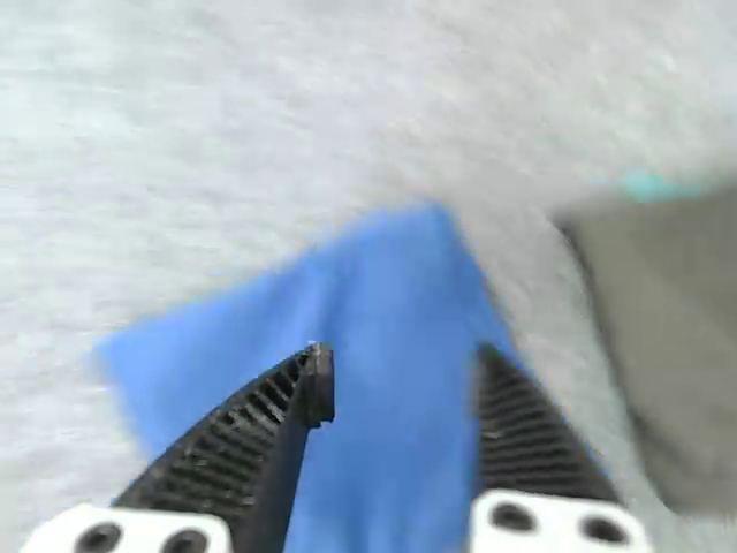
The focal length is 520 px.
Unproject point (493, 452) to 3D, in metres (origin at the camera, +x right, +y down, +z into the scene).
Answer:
(0.024, 0.031, 0.091)

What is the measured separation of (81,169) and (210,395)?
12.2 centimetres

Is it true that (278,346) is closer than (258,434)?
No

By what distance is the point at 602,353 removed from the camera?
0.897 ft

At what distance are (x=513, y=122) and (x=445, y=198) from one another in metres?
0.059

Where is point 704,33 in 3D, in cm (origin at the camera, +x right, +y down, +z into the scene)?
(20.9, -14.3, 31.3)

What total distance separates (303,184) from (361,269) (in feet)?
0.168

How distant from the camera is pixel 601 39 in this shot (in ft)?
0.989

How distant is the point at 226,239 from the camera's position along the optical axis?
252mm

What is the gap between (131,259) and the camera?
244mm

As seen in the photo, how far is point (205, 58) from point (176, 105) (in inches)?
1.14

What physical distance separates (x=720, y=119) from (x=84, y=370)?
366mm

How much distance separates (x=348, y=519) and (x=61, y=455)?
0.129 meters

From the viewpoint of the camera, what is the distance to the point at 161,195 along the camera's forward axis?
0.251 m

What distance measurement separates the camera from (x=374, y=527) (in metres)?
0.244

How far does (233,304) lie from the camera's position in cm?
24.8

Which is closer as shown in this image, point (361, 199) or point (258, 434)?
point (258, 434)

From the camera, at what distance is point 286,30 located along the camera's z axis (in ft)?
0.899

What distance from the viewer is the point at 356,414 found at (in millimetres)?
249

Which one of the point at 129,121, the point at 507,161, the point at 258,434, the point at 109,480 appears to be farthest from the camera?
the point at 507,161

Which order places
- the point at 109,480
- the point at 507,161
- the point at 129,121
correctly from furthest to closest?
1. the point at 507,161
2. the point at 129,121
3. the point at 109,480

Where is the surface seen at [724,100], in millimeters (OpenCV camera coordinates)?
(217, -101, 308)

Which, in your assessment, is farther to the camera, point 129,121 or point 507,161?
point 507,161
